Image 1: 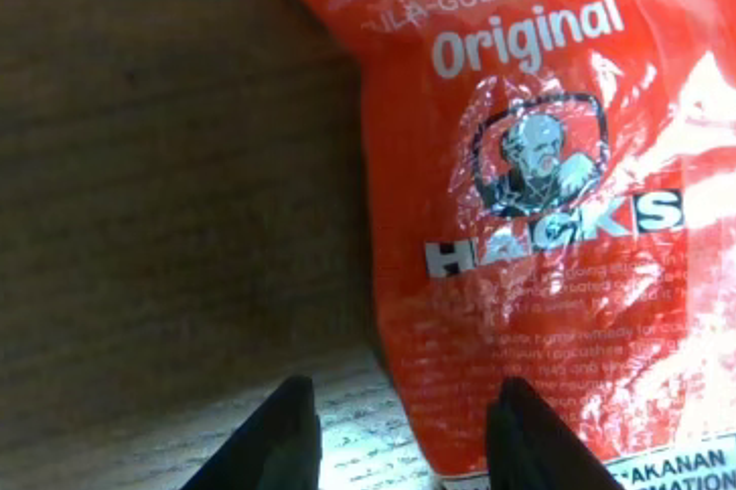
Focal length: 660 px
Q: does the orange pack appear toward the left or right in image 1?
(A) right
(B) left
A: (A)
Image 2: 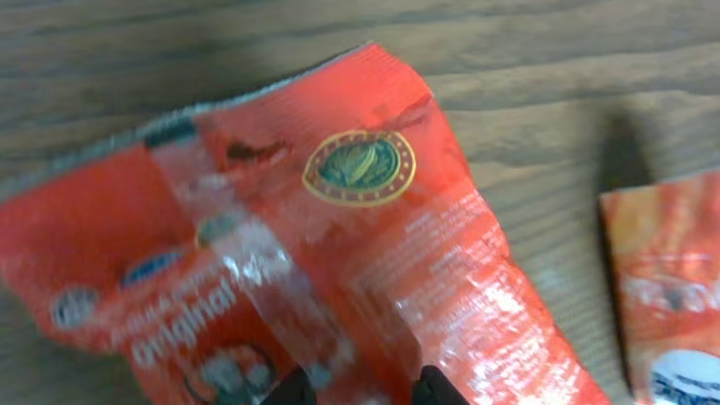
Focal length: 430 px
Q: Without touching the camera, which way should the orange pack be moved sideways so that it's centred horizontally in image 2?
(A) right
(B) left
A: (B)
